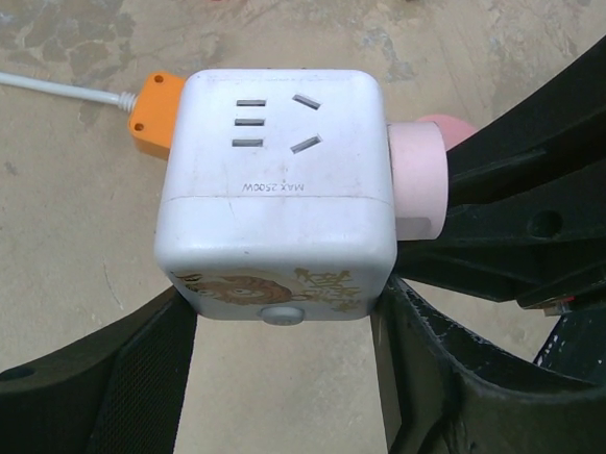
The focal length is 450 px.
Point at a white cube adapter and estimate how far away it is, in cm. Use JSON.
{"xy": [276, 237], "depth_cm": 9.6}
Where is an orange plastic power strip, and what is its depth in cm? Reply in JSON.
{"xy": [153, 116], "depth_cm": 28.7}
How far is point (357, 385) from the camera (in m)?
0.32
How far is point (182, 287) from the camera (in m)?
0.11
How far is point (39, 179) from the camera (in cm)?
28.8
